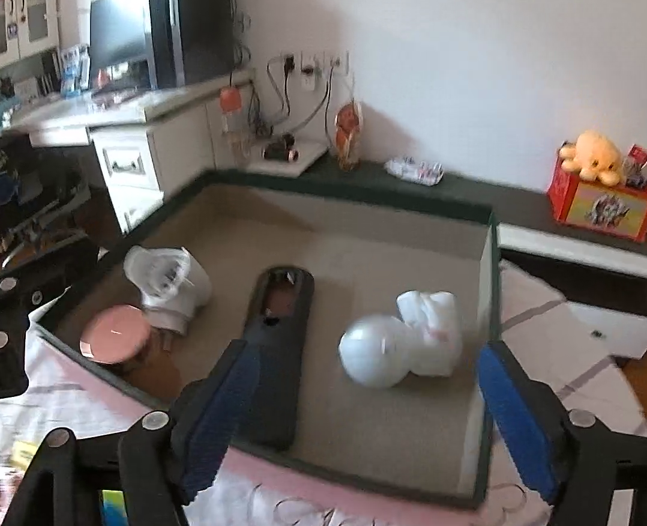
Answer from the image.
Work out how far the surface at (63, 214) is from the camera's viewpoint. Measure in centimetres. 171.1 centimetres
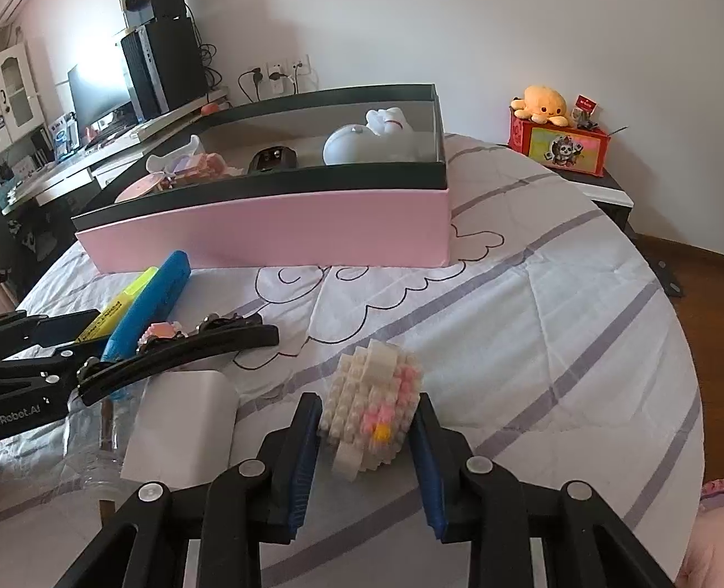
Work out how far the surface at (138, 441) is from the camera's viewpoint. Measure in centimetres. 9.9 centimetres
